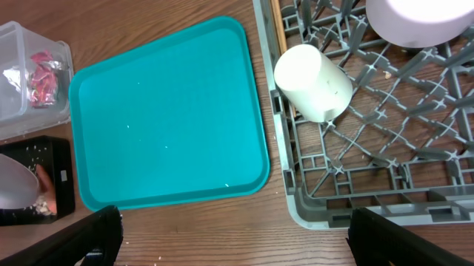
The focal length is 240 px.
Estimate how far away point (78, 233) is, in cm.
7.0
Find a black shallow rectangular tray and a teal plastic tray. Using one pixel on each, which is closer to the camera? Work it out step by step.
Black shallow rectangular tray: pixel (45, 151), depth ≈ 51.2 cm
Teal plastic tray: pixel (170, 144), depth ≈ 44.5 cm
Comparison: 44.5 < 51.2
Closer: teal plastic tray
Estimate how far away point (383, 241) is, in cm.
7.4
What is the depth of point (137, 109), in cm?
47.3
